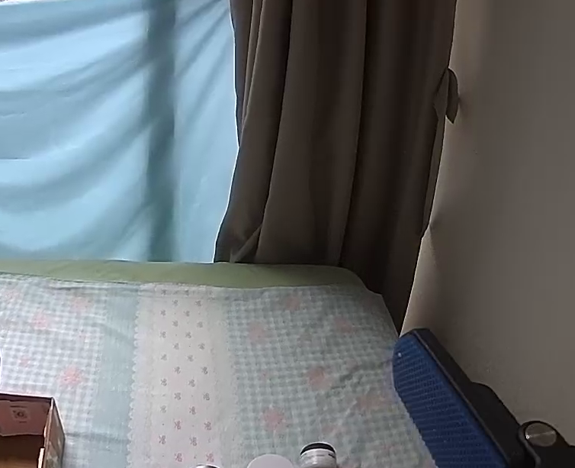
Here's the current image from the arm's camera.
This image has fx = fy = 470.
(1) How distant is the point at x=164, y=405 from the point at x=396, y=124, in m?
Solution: 0.745 meters
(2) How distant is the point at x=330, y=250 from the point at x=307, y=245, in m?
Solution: 0.062 meters
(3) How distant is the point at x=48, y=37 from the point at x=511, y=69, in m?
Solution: 1.021 meters
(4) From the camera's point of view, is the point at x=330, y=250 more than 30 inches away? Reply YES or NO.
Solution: YES
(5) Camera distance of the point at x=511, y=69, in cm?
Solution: 76.8 centimeters
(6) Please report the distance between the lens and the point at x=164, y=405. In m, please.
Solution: 0.715 meters
